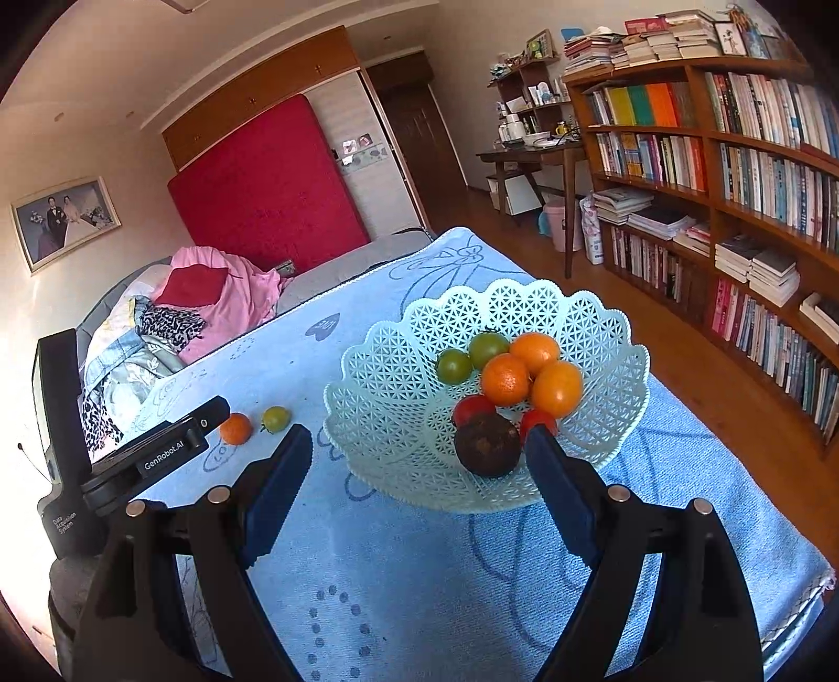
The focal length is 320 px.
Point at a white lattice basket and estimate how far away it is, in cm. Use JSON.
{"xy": [388, 411], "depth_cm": 24.4}
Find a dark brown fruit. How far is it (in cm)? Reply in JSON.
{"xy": [487, 446], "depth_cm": 17.8}
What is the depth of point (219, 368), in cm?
52.4
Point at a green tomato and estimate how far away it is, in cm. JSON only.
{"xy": [452, 363], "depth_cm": 25.8}
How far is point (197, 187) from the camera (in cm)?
253.1
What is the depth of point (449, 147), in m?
4.721
